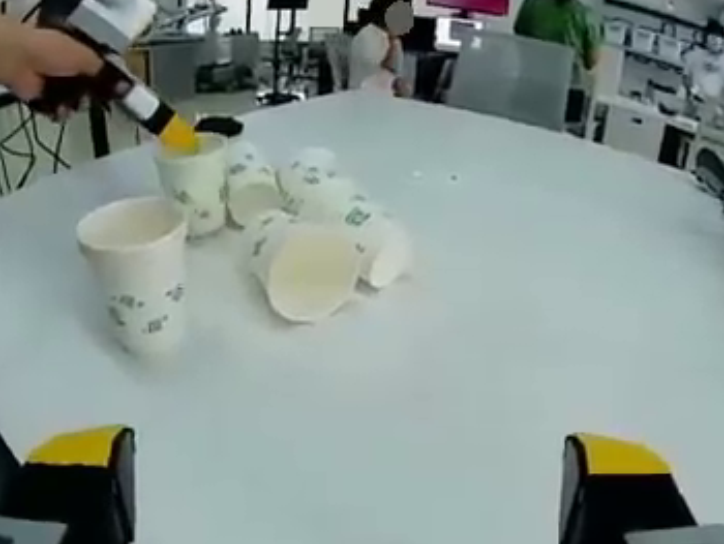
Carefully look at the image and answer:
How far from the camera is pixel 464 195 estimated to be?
573 millimetres

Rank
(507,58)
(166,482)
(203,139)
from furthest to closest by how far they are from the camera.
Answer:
(507,58), (203,139), (166,482)

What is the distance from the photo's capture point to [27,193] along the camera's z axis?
0.479 meters

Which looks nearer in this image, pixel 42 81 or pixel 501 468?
pixel 501 468

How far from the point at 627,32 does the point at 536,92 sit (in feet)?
12.683

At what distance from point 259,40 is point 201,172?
5.123 meters

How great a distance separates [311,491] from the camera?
0.204m

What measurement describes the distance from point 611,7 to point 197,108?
4.824 metres

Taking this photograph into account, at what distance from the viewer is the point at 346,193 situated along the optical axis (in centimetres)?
36.5

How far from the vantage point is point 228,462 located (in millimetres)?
212

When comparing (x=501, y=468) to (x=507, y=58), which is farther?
(x=507, y=58)

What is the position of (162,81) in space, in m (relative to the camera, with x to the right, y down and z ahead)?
(-2.270, -2.126, 4.231)

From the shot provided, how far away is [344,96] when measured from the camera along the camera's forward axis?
3.875 ft

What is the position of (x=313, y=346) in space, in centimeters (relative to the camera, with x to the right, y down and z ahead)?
(-3.3, 5.2, 30.0)

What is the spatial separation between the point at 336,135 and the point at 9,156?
0.813 metres

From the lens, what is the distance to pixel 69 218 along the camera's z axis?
426 mm

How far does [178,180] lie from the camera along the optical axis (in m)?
0.371
